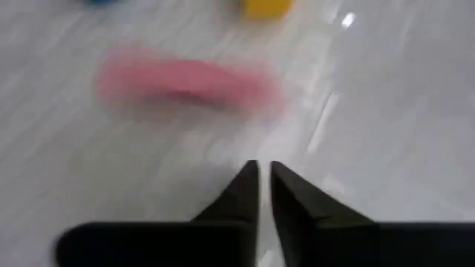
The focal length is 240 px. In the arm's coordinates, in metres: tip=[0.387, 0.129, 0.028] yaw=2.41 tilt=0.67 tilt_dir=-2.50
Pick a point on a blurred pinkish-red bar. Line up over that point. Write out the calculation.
Blurred pinkish-red bar: at (185, 78)
Where the gripper would land: (249, 180)
Gap right in the picture ≈ -0.038 m
Gap up in the picture ≈ 0.057 m
Picture right, in the arm's axes = (cos(yaw), sin(yaw)) = (cos(2.41), sin(2.41)) = (-0.744, 0.668)
Picture up, in the arm's axes = (-sin(yaw), cos(yaw)) = (-0.668, -0.744)
Move = gap right × picture right + gap up × picture up = -0.038 × (-0.744, 0.668) + 0.057 × (-0.668, -0.744) = (-0.010, -0.068) m
Goal = tip + move = (0.387, 0.129) + (-0.010, -0.068) = (0.377, 0.061) m
Length of the move = √((-0.010)² + (-0.068)²) = 0.069 m
Lined up to begin with (within 0.02 m)? 0.069 ≥ 0.02, so no
